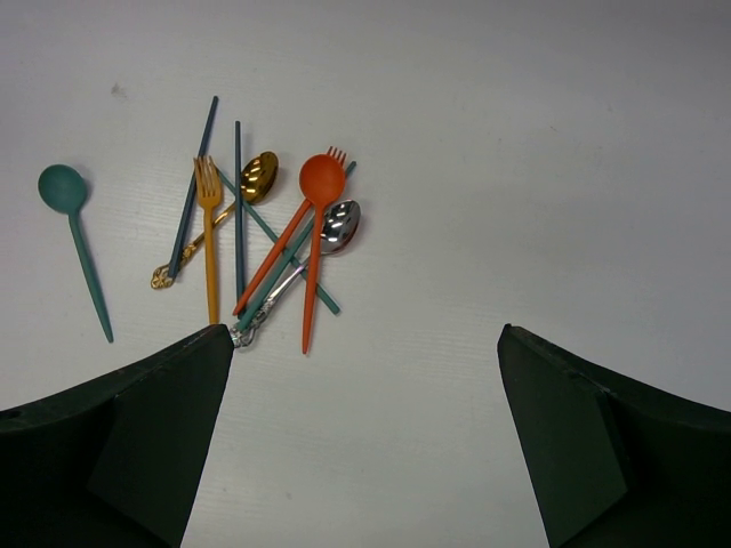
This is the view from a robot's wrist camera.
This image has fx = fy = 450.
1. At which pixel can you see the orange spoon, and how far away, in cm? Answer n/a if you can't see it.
(321,179), 40 cm
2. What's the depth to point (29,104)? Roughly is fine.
45 cm
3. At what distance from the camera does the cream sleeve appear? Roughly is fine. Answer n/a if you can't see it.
n/a
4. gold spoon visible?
yes
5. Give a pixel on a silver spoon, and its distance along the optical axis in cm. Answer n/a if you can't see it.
(339,225), 39 cm
